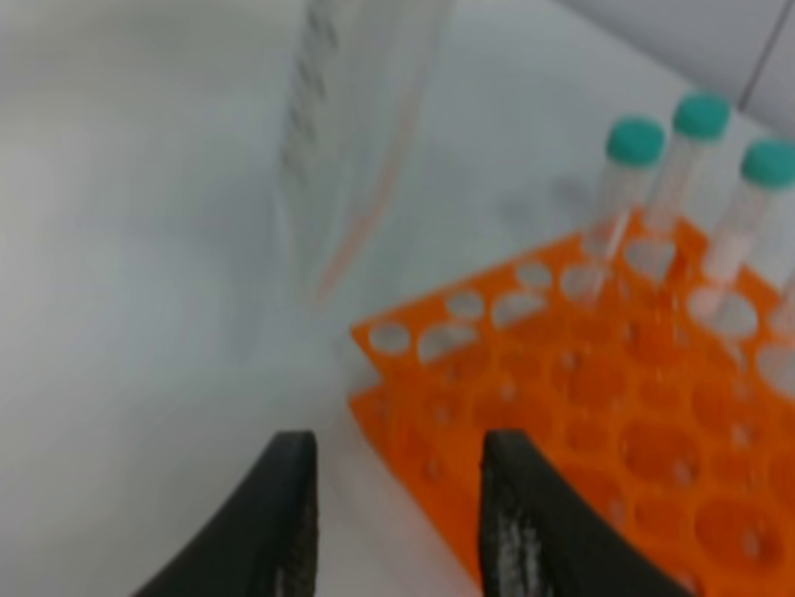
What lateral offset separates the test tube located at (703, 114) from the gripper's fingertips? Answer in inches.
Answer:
5.3 in to the right
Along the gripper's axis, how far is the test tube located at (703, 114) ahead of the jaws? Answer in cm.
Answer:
21.8 cm
